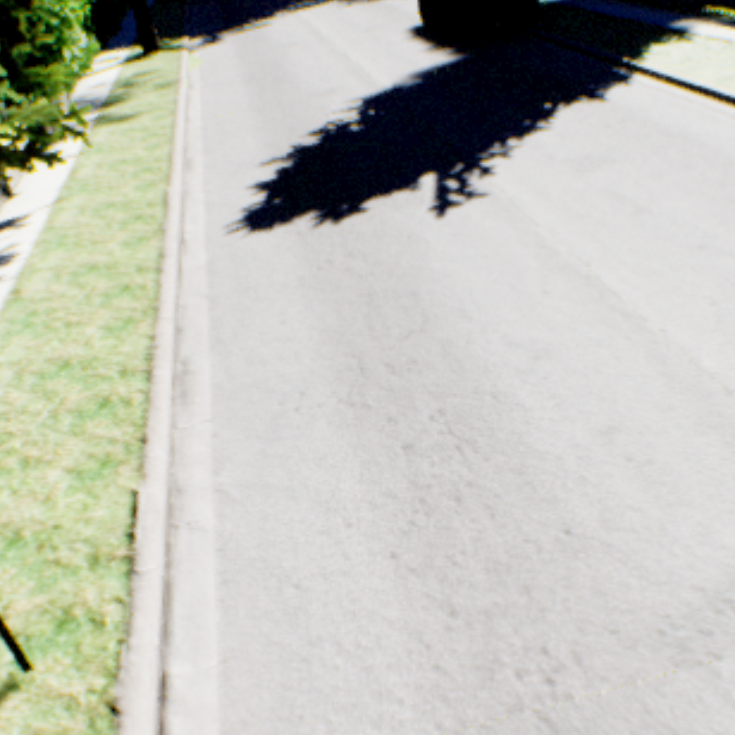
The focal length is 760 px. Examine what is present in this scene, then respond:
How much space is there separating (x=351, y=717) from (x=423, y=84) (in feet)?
50.3

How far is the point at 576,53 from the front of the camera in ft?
57.4

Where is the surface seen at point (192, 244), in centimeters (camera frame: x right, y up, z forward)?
(-238, 163, 1065)

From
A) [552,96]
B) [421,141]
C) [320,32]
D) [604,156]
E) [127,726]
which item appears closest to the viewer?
[127,726]

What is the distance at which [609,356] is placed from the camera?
6.57m

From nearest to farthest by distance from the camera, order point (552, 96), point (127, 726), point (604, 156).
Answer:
point (127, 726) → point (604, 156) → point (552, 96)

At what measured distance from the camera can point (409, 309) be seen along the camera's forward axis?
26.0ft

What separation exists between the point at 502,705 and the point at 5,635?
2.78m

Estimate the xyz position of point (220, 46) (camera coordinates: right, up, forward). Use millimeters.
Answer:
(-4917, 10661, 27026)

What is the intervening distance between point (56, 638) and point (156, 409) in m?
2.54

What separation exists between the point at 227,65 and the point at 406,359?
62.0 ft

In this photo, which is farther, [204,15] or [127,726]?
[204,15]

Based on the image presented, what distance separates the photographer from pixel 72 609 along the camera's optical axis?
4.75 metres

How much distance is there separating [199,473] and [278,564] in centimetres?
135

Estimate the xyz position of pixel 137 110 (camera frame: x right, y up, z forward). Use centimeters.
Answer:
(-542, 596, 1882)

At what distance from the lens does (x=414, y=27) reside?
79.3ft

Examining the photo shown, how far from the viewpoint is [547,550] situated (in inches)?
186

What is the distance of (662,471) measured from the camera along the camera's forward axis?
17.1 feet

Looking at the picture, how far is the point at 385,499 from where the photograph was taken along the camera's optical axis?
5.39 meters

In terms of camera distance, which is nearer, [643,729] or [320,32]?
[643,729]

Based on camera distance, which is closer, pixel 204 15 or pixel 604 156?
pixel 604 156

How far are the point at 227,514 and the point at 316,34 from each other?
23.5m

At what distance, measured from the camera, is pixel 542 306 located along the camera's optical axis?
24.8 feet
